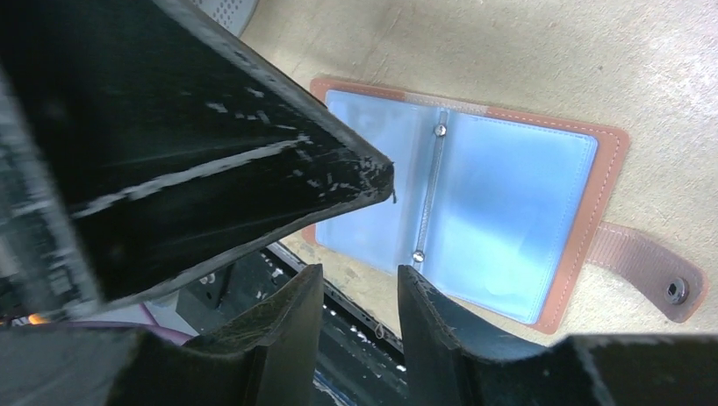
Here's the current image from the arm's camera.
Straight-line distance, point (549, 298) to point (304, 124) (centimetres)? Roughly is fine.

16 cm

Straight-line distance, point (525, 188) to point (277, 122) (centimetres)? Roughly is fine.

13 cm

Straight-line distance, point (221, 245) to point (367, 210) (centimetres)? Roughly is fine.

14 cm

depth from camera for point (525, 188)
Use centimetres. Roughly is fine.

18 cm

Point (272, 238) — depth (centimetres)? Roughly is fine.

10 cm

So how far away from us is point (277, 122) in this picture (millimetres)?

89 mm

